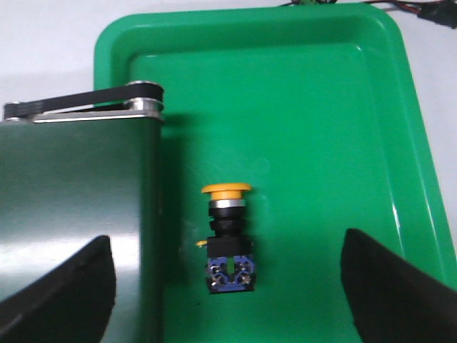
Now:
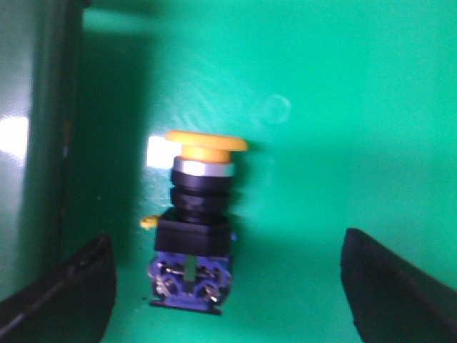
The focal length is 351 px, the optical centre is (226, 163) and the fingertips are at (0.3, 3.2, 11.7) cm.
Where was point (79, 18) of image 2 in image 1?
[159, 131]
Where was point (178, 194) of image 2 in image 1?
[216, 221]
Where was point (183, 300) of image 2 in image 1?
[229, 286]
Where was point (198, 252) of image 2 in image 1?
[234, 253]
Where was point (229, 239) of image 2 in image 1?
[250, 244]
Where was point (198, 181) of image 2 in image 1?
[227, 210]
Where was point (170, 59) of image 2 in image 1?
[194, 148]
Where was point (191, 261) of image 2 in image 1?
[231, 260]
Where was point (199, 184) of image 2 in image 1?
[228, 212]
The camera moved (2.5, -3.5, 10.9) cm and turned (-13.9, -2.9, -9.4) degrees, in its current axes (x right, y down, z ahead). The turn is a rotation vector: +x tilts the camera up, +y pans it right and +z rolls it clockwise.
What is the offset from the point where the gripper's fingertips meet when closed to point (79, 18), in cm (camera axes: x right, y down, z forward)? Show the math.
In image 1: (159, 131)
Lens distortion: small
Corrected for the turn = (159, 131) rotated by (13.9, 2.9, 9.4) degrees = (188, 33)
Shift in x = 188 - 79 = 109 px
Pixels from centre = 188 - 226 = -38 px
Depth = (focal length * move right - pixels from centre * move ahead) / shift = (351 * 2.5 - (-38) * 10.9) / 109 = (877.5 - (-414.2)) / 109 = 1291.7 / 109 = 11.9 cm
Right of the camera = (x - centre x) * depth / focal length = (79 - 226) * 11.9 / 351 = -5.0 cm
Down from the camera = (y - centre y) * depth / focal length = (18 - 163) * 11.9 / 351 = -4.9 cm
Offset = (right, down, depth) - fingertips = (-5.0, -4.9, 11.9) - (0.3, 3.2, 11.7) = (-5.3, -8.1, 0.2) cm
Between the fingers? no
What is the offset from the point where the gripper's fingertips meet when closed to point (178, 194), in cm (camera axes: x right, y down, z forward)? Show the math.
In image 1: (216, 221)
Lens distortion: small
Corrected for the turn = (216, 221) rotated by (13.9, 2.9, 9.4) degrees = (232, 135)
Shift in y = 135 - 194 = -59 px
Pixels from centre = 135 - 163 = -28 px
Depth = (focal length * move down - pixels from centre * move ahead) / shift = (351 * (-3.5) - (-28) * 10.9) / (-59) = (-1228.5 - (-305.2)) / (-59) = -923.3 / (-59) = 15.6 cm
Right of the camera = (x - centre x) * depth / focal length = (178 - 226) * 15.6 / 351 = -2.1 cm
Down from the camera = (y - centre y) * depth / focal length = (194 - 163) * 15.6 / 351 = 1.4 cm
Offset = (right, down, depth) - fingertips = (-2.1, 1.4, 15.6) - (0.3, 3.2, 11.7) = (-2.4, -1.8, 3.9) cm
Between the fingers? no
